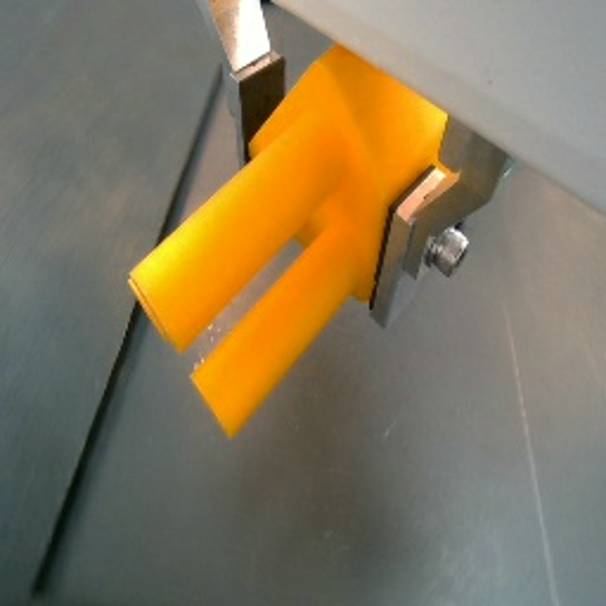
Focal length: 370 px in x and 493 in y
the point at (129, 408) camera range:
23.3 centimetres
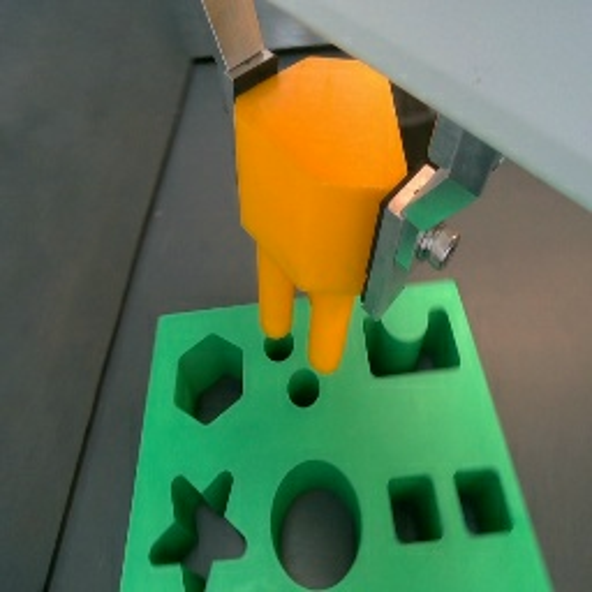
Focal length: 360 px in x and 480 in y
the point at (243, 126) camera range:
12.8 centimetres
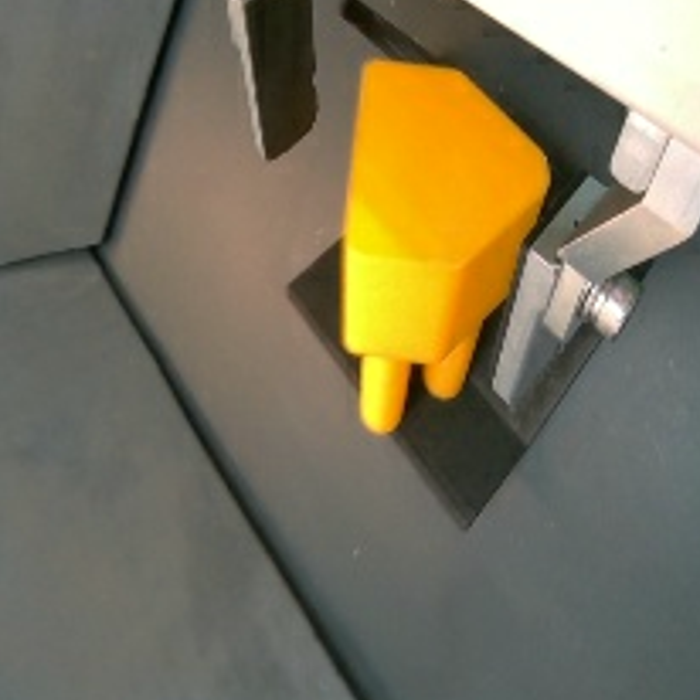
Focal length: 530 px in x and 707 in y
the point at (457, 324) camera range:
16.3 centimetres
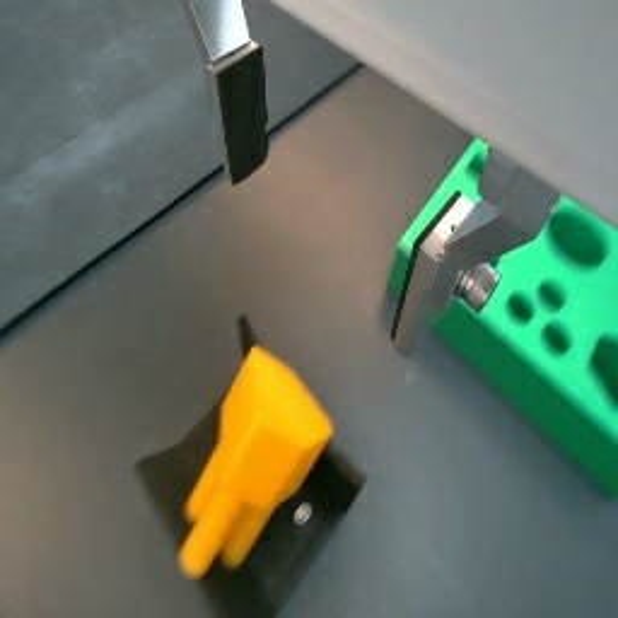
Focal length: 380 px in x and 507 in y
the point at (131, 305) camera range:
35.5 centimetres
